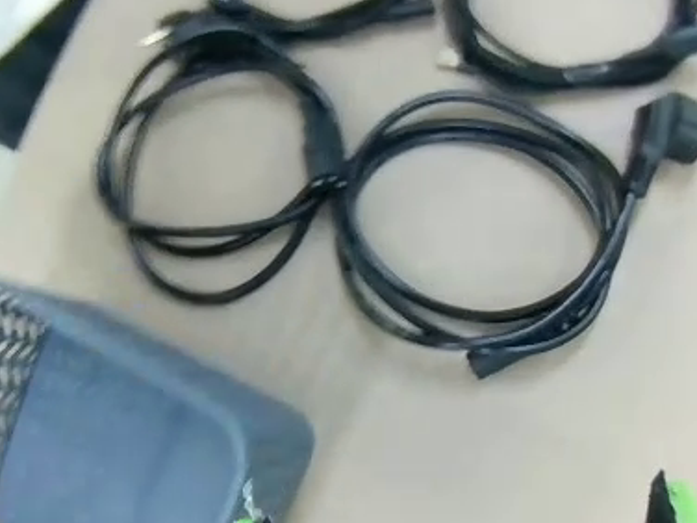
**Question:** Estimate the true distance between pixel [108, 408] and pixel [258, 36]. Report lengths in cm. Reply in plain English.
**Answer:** The vector from pixel [108, 408] to pixel [258, 36] has a length of 25.5cm.

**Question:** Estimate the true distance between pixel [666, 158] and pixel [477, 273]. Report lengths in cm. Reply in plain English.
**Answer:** The vector from pixel [666, 158] to pixel [477, 273] has a length of 12.9cm.

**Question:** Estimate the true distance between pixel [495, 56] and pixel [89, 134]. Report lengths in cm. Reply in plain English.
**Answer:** The vector from pixel [495, 56] to pixel [89, 134] has a length of 28.0cm.

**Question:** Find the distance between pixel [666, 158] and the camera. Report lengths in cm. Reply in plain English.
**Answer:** From the viewpoint of this photo, pixel [666, 158] is 35.1cm away.

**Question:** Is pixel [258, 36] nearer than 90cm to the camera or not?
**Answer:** Yes

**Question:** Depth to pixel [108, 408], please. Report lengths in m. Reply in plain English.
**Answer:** The camera is separated from pixel [108, 408] by 0.405m.

